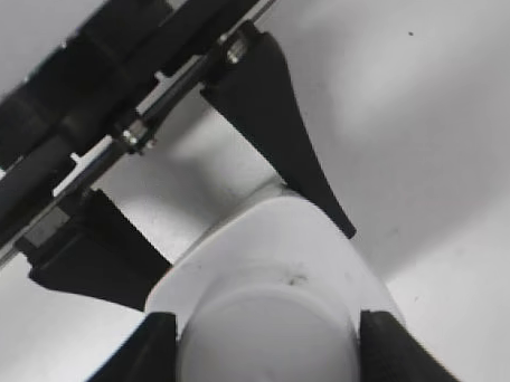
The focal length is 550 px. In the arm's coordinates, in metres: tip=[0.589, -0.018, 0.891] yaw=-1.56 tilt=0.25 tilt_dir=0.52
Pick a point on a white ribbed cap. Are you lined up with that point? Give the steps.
White ribbed cap: pixel (265, 374)
Where the gripper would land: (270, 353)
Error right in the image ~ 0.001 m
Error up in the image ~ 0.002 m
Image right, in the arm's axes = (cos(yaw), sin(yaw)) = (cos(-1.56), sin(-1.56)) = (0.011, -1.000)
Image up, in the arm's axes = (-sin(yaw), cos(yaw)) = (1.000, 0.011)
Move = error right * image right + error up * image up = 0.001 * (0.011, -1.000) + 0.002 * (1.000, 0.011) = (0.002, -0.001) m
Goal = tip + move = (0.589, -0.018) + (0.002, -0.001) = (0.591, -0.019) m
Length of the move = sqrt(0.002**2 + (-0.001)**2) = 0.002 m
Lined up (within 0.02 m)? 0.002 < 0.02, so yes
